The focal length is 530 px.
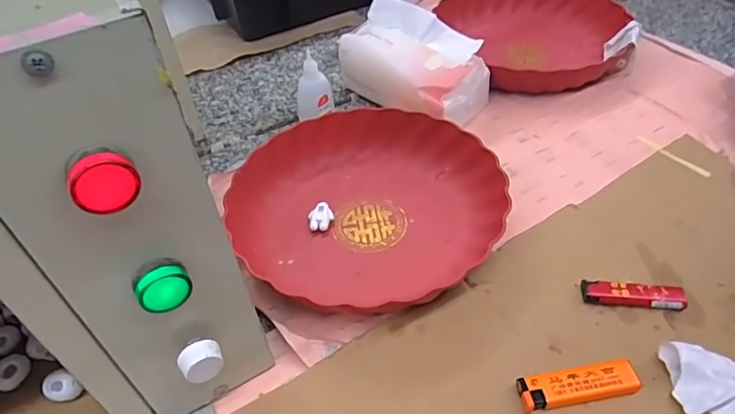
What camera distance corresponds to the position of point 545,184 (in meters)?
0.526

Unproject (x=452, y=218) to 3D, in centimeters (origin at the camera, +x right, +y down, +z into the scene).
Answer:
(7.8, 1.1, 48.7)

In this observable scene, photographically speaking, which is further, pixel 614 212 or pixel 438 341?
pixel 614 212

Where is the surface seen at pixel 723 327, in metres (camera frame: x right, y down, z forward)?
(0.270, 0.091, 0.400)

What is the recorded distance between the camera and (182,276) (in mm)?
281

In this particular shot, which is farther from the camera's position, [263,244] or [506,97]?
[506,97]

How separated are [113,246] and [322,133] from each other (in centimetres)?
31.7

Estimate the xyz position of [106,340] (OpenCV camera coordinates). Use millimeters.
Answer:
(-145, 74, 294)

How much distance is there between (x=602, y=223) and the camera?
0.477 metres

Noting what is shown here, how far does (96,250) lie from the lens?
257 mm

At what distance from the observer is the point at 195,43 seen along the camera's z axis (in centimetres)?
78.0

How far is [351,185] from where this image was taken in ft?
1.792

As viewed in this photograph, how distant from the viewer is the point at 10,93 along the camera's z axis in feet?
0.649

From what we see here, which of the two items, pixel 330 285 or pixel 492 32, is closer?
pixel 330 285

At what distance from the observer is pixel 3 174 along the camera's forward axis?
0.213m

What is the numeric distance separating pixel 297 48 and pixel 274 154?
0.961 feet

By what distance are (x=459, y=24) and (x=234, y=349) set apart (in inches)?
23.02

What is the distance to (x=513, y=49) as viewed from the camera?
71.7 cm

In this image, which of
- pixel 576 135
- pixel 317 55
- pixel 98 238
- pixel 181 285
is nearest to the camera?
pixel 98 238

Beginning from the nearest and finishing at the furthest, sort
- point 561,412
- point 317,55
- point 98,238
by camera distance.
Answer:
point 98,238, point 561,412, point 317,55

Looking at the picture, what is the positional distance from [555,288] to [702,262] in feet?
0.423

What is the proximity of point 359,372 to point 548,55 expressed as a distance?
51.1 centimetres

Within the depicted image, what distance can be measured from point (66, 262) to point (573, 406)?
326 millimetres
